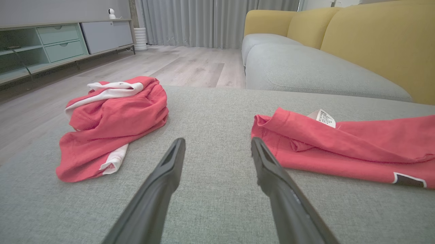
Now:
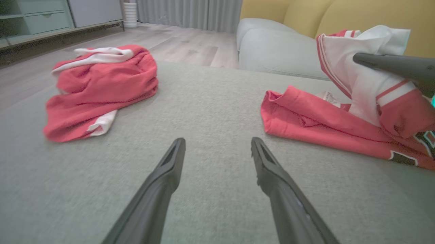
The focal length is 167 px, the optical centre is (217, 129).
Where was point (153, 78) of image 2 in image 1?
[163, 108]
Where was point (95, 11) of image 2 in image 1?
[107, 37]
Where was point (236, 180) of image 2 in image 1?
[254, 221]
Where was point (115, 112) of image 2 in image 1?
[126, 146]
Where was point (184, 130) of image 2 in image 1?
[196, 163]
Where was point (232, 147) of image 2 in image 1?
[247, 181]
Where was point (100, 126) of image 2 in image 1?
[111, 164]
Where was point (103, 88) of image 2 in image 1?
[115, 124]
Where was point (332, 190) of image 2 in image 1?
[360, 229]
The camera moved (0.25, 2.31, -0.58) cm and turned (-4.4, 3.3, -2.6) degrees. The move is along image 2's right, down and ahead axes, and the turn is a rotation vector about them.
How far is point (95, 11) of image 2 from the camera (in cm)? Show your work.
Match in image 1: (107, 37)
Lens distortion: too large to triangulate
Depth: about 183.4 cm
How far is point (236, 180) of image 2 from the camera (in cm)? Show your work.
Match in image 1: (254, 221)
Lens distortion: small
Without the rotation = (254, 221) rotated by (4.4, -3.3, 2.6) degrees = (239, 205)
Parallax in y = 205 - 180 = 25 px
Pixels from centre = 205 - 129 = 76 px
Depth = (focal length * move down - pixels from centre * move ahead) / parallax = (167 * 2.31 - 76 * (-0.58)) / 25 = (385.77 - (-44.08)) / 25 = 429.85 / 25 = 17.2 cm
